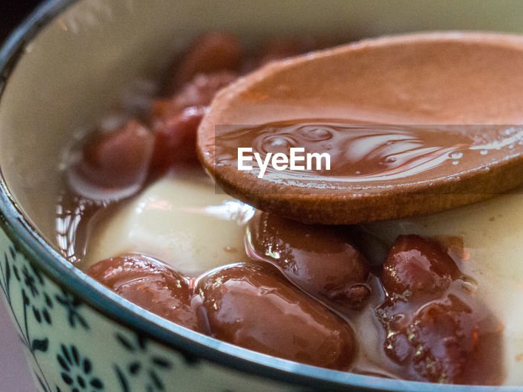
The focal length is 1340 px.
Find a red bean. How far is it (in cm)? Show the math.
Position in the image: (274, 316)
Opposite edges: (198, 282), (355, 353)
Size in the image = √((355 − 198)² + (353 − 282)²) = 172 px
Real size ≈ 1.9 cm
Depth = focal length × real size / size in the image = 1340 × 1.9 / 172 = 14.8 cm
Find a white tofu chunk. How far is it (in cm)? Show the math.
Position in the image: (176, 227)
Opposite edges: (99, 232), (250, 215)
Size in the image = √((250 − 99)² + (232 − 215)²) = 152 px
Real size ≈ 1.9 cm
Depth = focal length × real size / size in the image = 1340 × 1.9 / 152 = 16.8 cm
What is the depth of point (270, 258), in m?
0.161
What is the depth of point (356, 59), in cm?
17.8
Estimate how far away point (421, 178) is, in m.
0.159
